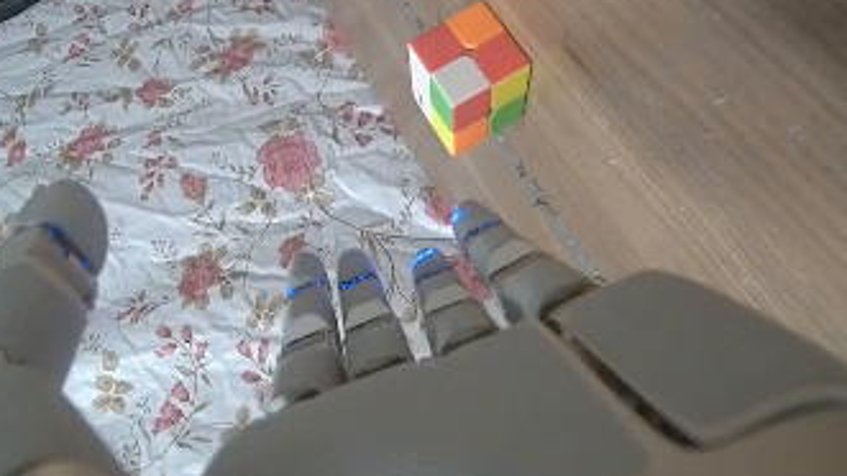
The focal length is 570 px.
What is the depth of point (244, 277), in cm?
67.9
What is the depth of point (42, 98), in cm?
86.2
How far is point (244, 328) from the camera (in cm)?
64.8
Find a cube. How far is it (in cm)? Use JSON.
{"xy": [469, 62], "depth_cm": 31.0}
